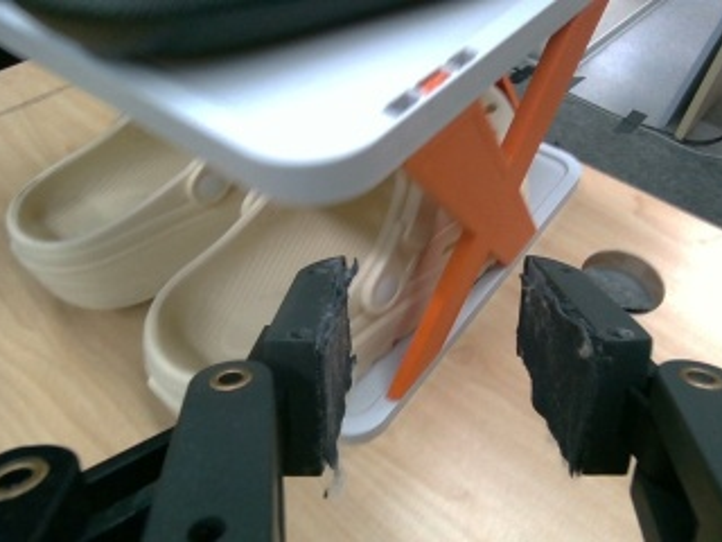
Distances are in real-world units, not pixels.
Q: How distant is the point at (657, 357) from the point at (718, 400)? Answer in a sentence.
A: The distance is about 0.230 meters.
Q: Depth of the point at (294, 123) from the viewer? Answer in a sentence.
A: I'd say 0.116 meters.
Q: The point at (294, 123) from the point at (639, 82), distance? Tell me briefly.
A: roughly 1.807 meters
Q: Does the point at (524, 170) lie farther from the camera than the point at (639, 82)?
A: no
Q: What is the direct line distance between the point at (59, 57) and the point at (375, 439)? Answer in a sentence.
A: It's about 0.196 meters.
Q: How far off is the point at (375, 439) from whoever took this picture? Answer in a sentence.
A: I'd say 0.241 meters.
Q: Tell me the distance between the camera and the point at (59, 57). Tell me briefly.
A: 0.145 meters from the camera.
